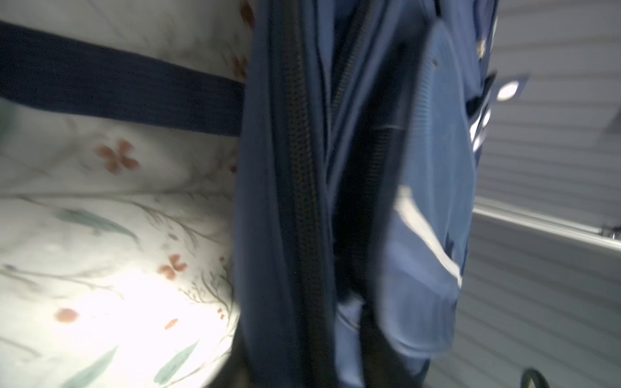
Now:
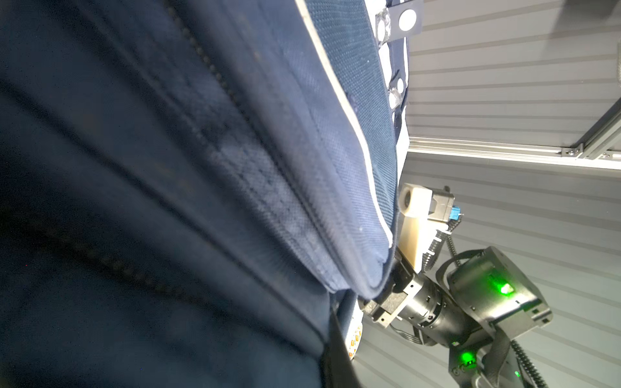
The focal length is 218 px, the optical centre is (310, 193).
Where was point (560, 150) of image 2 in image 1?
[601, 231]
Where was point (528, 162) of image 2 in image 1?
[564, 236]
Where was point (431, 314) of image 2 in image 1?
out of view
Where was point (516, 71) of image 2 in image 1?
[565, 153]
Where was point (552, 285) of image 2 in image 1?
[586, 376]
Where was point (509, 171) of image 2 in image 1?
[543, 241]
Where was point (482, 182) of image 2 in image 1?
[513, 247]
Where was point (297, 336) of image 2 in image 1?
moved
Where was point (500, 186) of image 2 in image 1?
[533, 255]
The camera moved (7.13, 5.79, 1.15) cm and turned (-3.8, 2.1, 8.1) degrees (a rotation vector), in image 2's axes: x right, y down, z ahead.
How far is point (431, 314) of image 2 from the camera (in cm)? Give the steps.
Same point in image 1: out of view, so can't triangulate
Depth by eye ≈ 24.1 cm
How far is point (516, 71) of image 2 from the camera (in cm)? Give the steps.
Same point in image 1: (565, 153)
Lens distortion: small, but non-square pixels can throw off triangulation
Depth by eye ≈ 47.0 cm
